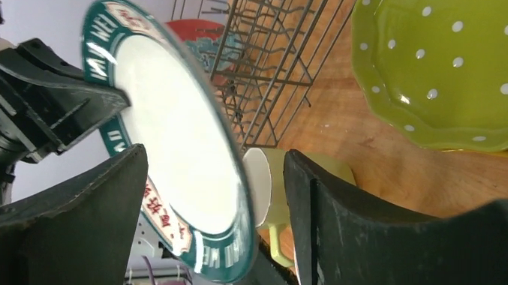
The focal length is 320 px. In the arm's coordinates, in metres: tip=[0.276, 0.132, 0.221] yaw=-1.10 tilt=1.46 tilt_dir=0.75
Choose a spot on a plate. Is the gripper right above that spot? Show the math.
Plate: at (449, 39)
Going straight down, the gripper lands at: (505, 180)
Offset right in the image ≈ 0.012 m (measured parallel to the ground, though from here the point appears left of the landing spot)
Offset up in the image ≈ 0.101 m
Image right, in the arm's axes = (cos(yaw), sin(yaw)) = (cos(-1.10), sin(-1.10)) = (0.454, -0.891)
Image up, in the arm's axes = (-sin(yaw), cos(yaw)) = (0.891, 0.454)
Move = offset right * image right + offset up * image up = 0.012 * (0.454, -0.891) + 0.101 * (0.891, 0.454) = (0.095, 0.035) m
Target = tip + move = (0.276, 0.132) + (0.095, 0.035) = (0.371, 0.167) m
Length of the move = sqrt(0.095^2 + 0.035^2) = 0.101 m
Lined up (within 0.02 m)? 0.101 >= 0.02, so no
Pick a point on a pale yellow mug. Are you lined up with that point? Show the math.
Pale yellow mug: at (262, 159)
Going straight down, the gripper lands at: (505, 180)
Offset right in the image ≈ -0.153 m
Offset up in the image ≈ 0.044 m
Image right, in the arm's axes = (cos(yaw), sin(yaw)) = (cos(-1.10), sin(-1.10)) = (0.454, -0.891)
Image up, in the arm's axes = (-sin(yaw), cos(yaw)) = (0.891, 0.454)
Move = offset right * image right + offset up * image up = -0.153 * (0.454, -0.891) + 0.044 * (0.891, 0.454) = (-0.030, 0.156) m
Target = tip + move = (0.276, 0.132) + (-0.030, 0.156) = (0.246, 0.288) m
Length of the move = sqrt((-0.030)^2 + 0.156^2) = 0.159 m
Lined up (within 0.02 m)? 0.159 >= 0.02, so no
